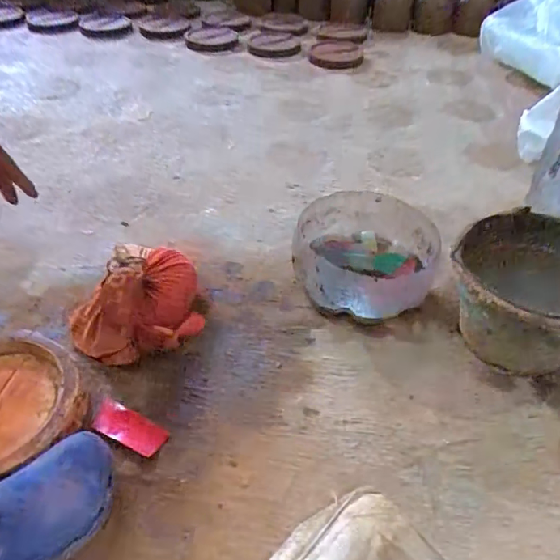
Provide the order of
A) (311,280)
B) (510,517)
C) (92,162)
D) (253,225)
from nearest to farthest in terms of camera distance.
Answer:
1. (510,517)
2. (311,280)
3. (253,225)
4. (92,162)

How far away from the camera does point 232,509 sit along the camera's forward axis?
1.977 feet

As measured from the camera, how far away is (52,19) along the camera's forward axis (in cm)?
193.9

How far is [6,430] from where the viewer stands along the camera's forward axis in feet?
2.092

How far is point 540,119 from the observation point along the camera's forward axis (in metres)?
1.095

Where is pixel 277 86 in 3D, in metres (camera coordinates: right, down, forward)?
(-0.006, -0.585, 1.474)

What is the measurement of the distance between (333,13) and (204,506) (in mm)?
1611

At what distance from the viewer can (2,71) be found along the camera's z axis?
62.28 inches

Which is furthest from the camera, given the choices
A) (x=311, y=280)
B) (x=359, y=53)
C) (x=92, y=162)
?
(x=359, y=53)

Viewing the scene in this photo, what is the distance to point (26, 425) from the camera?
643 mm

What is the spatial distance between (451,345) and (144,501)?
502 mm

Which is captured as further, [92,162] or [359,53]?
[359,53]

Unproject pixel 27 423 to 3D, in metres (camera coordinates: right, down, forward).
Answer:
(-0.334, 0.190, 0.644)

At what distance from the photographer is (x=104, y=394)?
0.688 meters

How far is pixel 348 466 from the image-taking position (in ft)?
2.121

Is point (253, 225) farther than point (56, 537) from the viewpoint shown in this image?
Yes

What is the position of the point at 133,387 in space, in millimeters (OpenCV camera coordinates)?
(-214, 156, 709)

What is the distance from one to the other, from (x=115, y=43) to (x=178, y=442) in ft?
5.014

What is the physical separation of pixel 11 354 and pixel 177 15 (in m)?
1.859

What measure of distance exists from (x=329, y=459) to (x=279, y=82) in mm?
1156

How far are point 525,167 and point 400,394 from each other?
0.768 m

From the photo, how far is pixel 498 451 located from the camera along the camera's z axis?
65.1 centimetres

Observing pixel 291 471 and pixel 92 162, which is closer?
pixel 291 471
